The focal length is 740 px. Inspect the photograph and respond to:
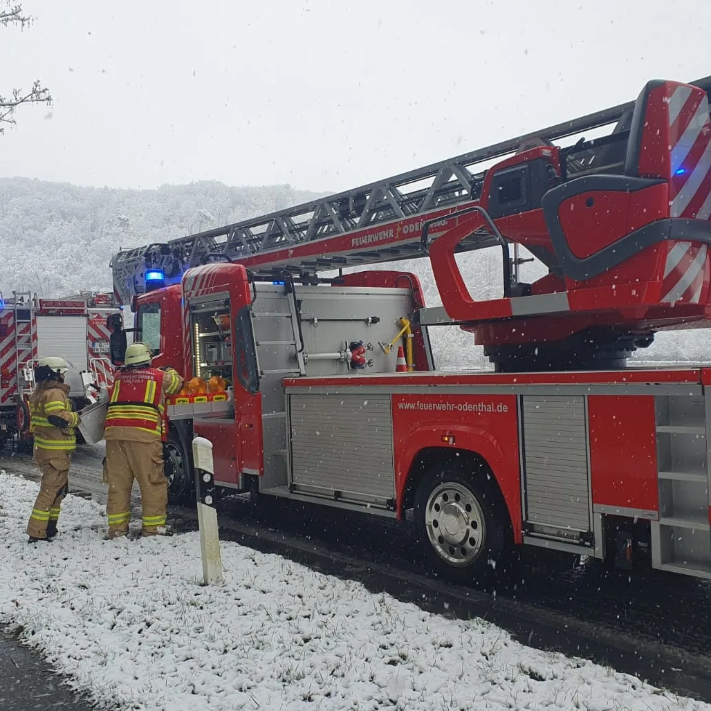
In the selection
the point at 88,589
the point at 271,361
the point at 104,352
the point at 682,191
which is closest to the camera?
the point at 682,191

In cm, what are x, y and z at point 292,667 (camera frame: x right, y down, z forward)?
(-33, 164, 393)

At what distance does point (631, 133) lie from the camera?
15.0 ft

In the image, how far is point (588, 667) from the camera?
380 cm

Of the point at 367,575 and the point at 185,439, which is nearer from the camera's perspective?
the point at 367,575

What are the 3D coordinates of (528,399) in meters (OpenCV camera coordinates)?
(1.10, 0.28, 4.78)

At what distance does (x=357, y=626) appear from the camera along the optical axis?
4457 millimetres

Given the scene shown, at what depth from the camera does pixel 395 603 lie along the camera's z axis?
4.83m

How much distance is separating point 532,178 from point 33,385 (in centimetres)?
1191

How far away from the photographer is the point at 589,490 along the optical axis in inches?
176

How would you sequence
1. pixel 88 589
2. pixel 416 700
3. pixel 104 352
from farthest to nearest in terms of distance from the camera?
pixel 104 352 > pixel 88 589 > pixel 416 700

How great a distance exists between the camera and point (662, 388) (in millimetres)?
4079

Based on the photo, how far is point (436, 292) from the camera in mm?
6178

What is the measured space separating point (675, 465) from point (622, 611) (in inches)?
49.4

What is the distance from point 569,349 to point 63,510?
5811mm

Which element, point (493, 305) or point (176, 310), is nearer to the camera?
point (493, 305)

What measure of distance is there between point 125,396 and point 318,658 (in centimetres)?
358

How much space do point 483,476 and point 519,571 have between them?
732 mm

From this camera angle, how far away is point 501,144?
22.0 ft

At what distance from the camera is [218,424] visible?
7.60m

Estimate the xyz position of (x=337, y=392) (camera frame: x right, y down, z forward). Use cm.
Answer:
(-16, 31, 635)

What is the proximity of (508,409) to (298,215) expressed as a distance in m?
5.47

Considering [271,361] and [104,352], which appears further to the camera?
[104,352]
